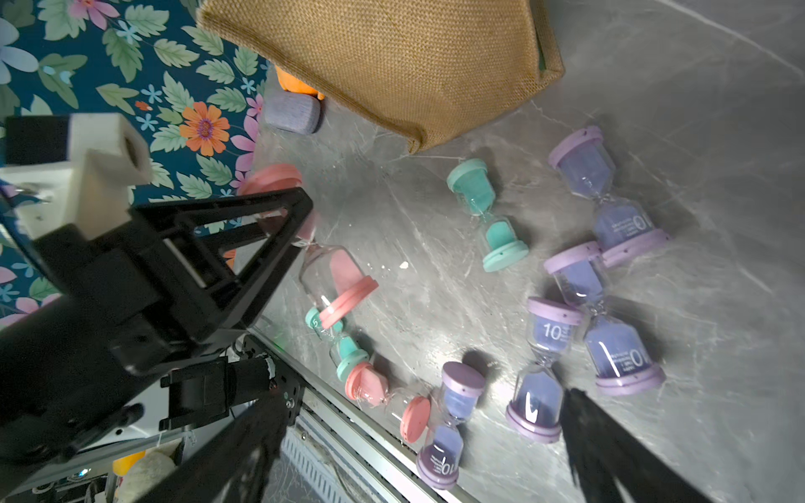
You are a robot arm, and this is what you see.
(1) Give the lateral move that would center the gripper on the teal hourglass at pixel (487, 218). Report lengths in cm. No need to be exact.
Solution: Right 8 centimetres.
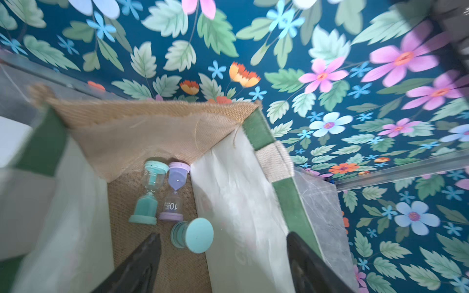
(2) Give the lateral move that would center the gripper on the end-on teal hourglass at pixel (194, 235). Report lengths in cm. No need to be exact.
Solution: Left 5 centimetres.
